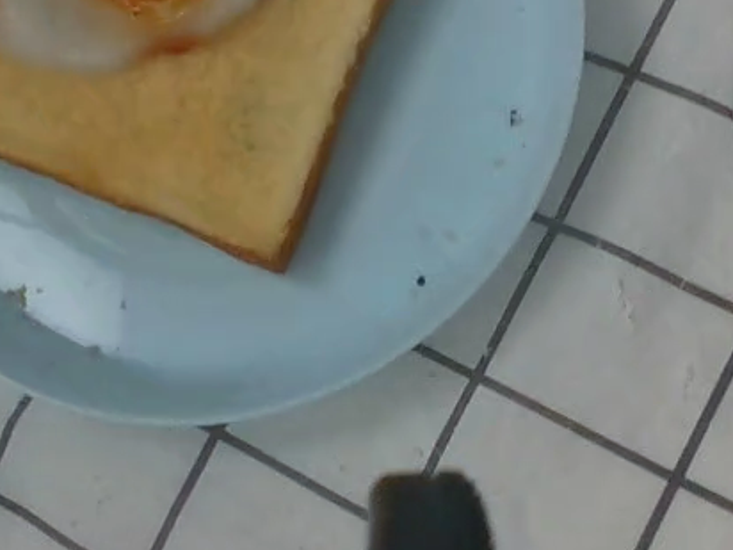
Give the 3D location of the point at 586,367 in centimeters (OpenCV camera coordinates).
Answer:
(4.9, 2.1, 37.5)

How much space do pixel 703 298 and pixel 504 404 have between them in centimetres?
5.1

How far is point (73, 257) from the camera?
1.339 ft

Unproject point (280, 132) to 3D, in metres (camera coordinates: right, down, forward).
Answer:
(-0.021, -0.034, 0.385)

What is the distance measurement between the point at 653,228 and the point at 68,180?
5.49 inches

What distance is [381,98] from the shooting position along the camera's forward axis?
1.312 feet

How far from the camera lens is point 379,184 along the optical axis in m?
0.395

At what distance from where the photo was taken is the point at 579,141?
0.387m

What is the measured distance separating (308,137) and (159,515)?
9.8 cm

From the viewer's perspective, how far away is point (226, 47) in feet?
1.274

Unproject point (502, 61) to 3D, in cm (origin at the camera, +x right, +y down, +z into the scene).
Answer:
(3.3, -5.2, 39.4)

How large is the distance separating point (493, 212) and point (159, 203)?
0.261 ft

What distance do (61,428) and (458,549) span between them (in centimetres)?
30.8

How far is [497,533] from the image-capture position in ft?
1.213

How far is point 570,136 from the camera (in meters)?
0.388

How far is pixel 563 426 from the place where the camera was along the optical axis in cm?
37.3

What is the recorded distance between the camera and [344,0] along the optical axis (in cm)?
38.6

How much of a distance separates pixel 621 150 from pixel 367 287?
0.068 meters
